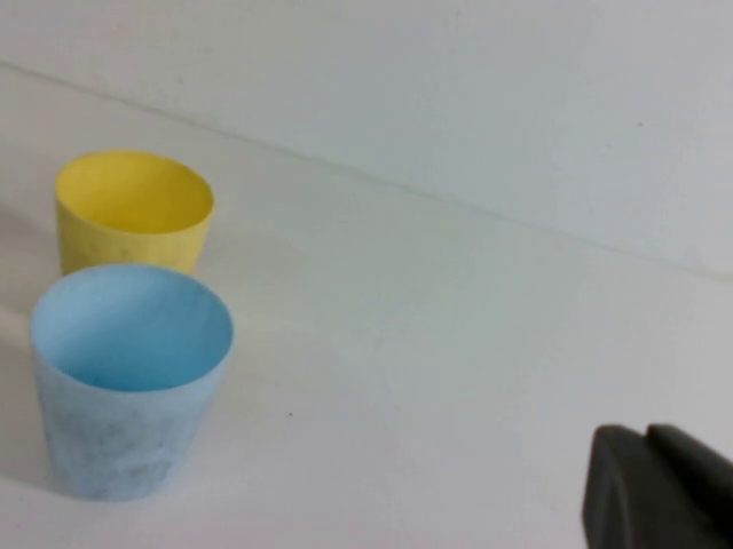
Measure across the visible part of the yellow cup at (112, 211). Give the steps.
Real size ≈ 7.2 cm
Edge pixels: (56, 212), (212, 211)
Size in pixels = √((212 − 56)² + (212 − 211)²) = 156 px
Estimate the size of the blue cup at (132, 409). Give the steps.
Real size ≈ 10.0 cm
Edge pixels: (132, 264), (132, 498)
Size in pixels = 498 − 264 = 234 px
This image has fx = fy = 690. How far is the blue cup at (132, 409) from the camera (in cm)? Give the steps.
Depth = focal length × real size / size in pixels = 690 × 10.0 / 234 = 29.5 cm
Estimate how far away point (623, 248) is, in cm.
61.2
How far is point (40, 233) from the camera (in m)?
0.430
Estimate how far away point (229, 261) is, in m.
0.458
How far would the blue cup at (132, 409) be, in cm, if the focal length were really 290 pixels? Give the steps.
Depth = focal length × real size / size in pixels = 290 × 10.0 / 234 = 12.4 cm
